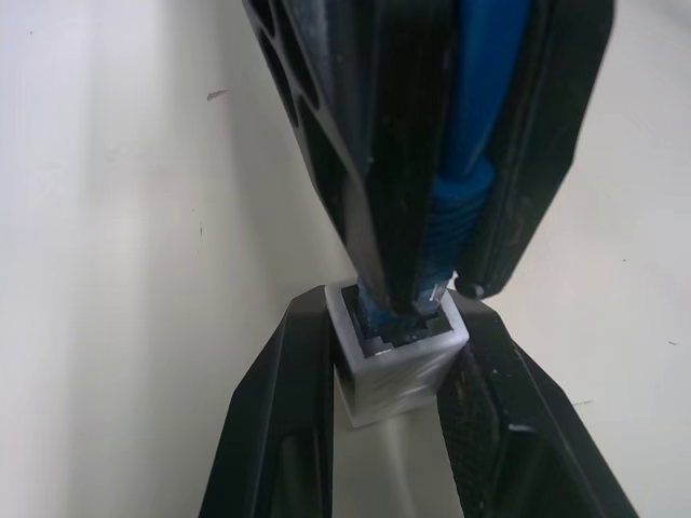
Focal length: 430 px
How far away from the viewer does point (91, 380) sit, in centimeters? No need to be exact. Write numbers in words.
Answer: Ten centimetres.
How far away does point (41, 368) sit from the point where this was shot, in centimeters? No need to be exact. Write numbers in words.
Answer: Ten centimetres.
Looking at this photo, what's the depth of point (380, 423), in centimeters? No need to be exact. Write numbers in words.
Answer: Nine centimetres.
